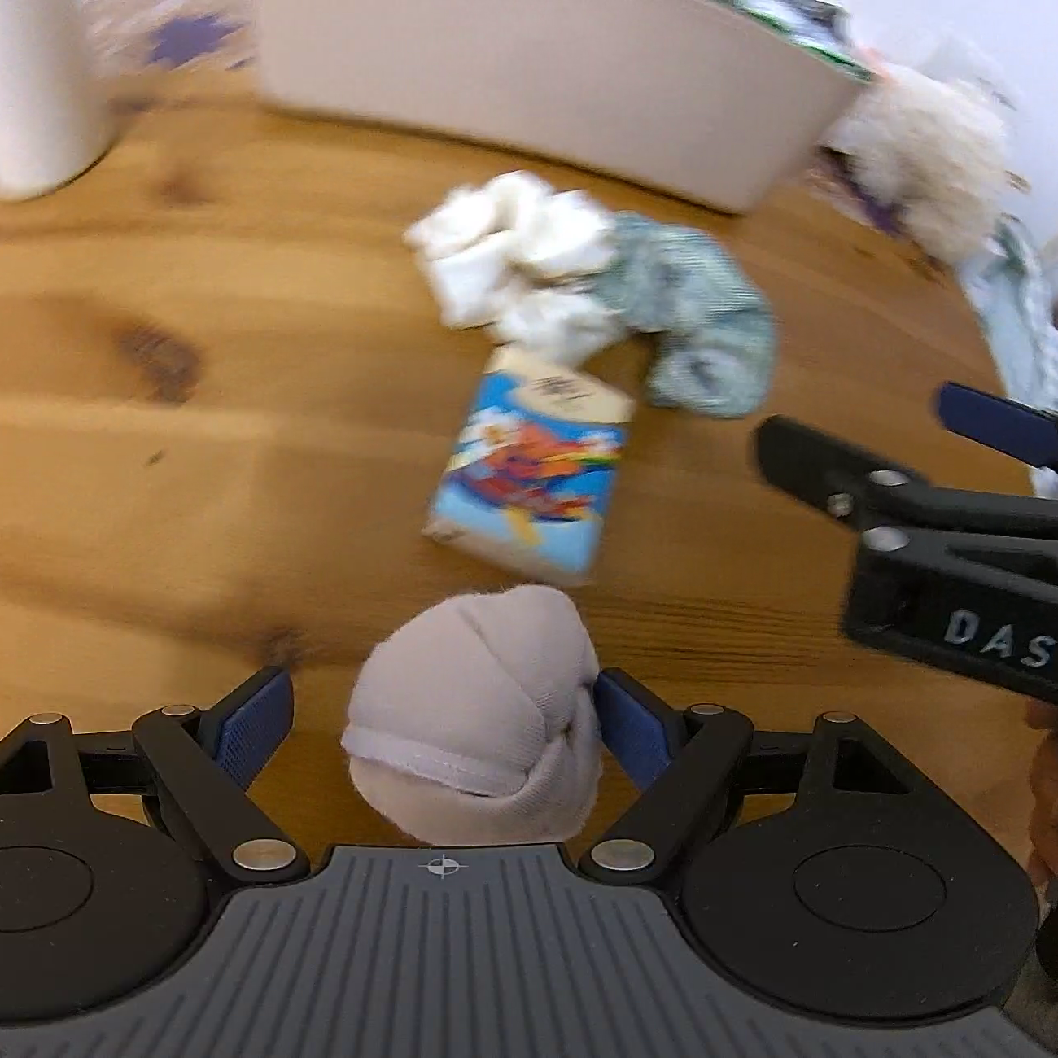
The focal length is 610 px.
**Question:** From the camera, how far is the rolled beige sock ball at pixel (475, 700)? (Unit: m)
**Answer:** That's 0.114 m.

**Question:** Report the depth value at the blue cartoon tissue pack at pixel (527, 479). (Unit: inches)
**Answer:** Depth: 6.5 in.

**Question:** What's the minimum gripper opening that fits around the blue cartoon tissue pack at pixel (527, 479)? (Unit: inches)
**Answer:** I'd put it at 1.8 in.

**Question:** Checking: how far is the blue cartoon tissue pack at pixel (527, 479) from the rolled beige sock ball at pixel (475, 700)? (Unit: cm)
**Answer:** Around 7.3 cm, point to point.

